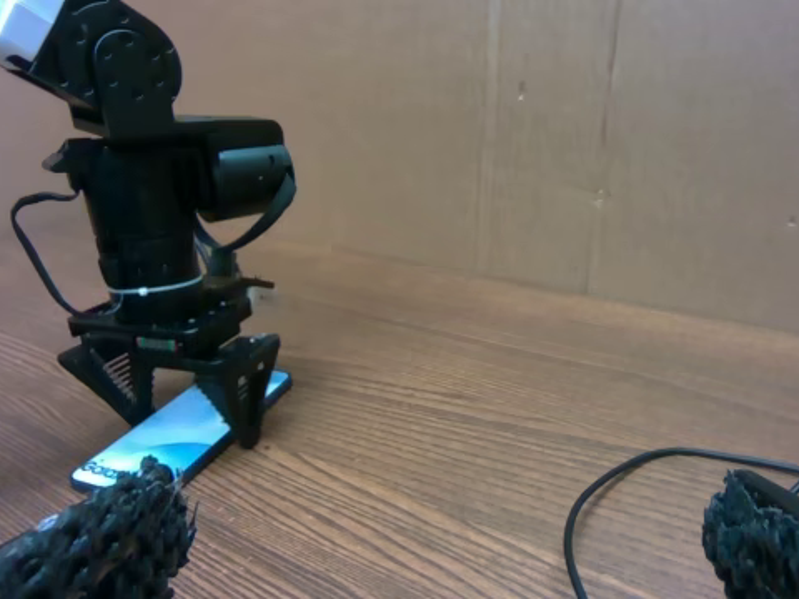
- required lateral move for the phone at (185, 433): left
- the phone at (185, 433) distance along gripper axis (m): 0.24
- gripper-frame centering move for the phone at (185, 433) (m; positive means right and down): [-0.20, 0.18]
